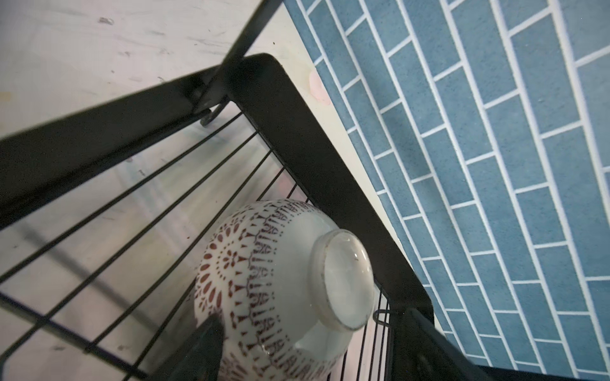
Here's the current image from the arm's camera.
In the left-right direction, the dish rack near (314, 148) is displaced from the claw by 0.6 centimetres right.
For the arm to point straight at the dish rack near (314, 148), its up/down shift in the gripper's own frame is 3.7 centimetres up.
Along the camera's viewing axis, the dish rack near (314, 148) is 19.9 centimetres out.
